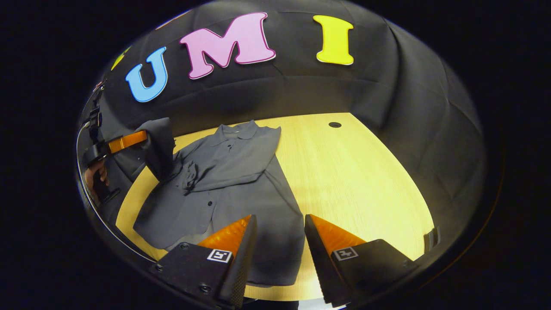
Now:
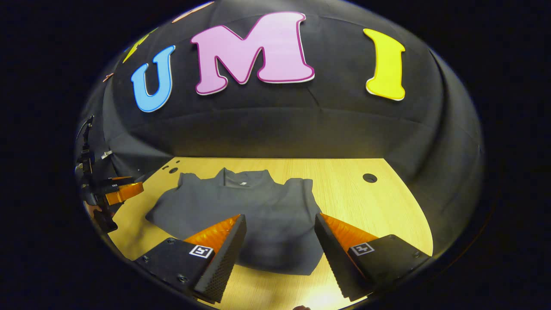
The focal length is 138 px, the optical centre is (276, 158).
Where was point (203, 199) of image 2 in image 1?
[204, 156]
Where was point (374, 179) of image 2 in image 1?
[339, 125]
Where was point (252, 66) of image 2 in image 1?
[231, 54]
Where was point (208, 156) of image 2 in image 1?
[201, 129]
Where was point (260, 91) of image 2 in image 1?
[238, 70]
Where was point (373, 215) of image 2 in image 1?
[336, 146]
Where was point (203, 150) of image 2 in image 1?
[197, 123]
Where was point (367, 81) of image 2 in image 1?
[317, 53]
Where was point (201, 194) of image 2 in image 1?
[201, 153]
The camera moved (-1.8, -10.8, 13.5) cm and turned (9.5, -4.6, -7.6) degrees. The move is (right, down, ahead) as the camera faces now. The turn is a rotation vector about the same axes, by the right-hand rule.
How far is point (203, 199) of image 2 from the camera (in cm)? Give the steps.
In image 1: (204, 156)
Lens distortion: too large to triangulate
Depth ≈ 36.5 cm
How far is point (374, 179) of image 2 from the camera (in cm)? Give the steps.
In image 1: (339, 125)
Lens distortion: too large to triangulate
Depth ≈ 36.3 cm
